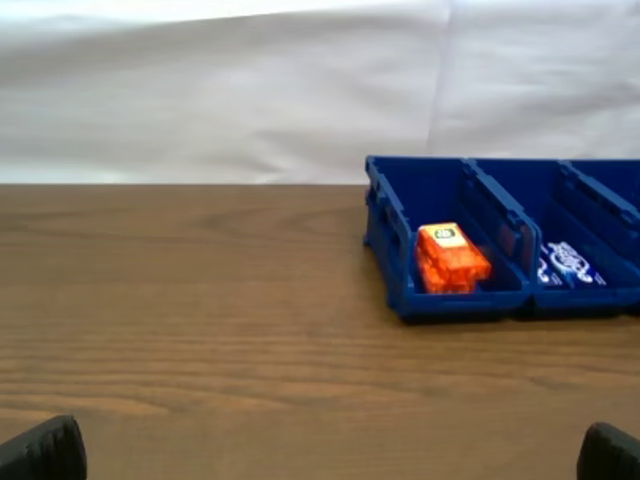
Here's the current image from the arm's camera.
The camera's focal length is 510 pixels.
Compute the distance from the fingertips to the orange candy near x=452, y=262. A rough figure will do.
About 32 cm straight-line.
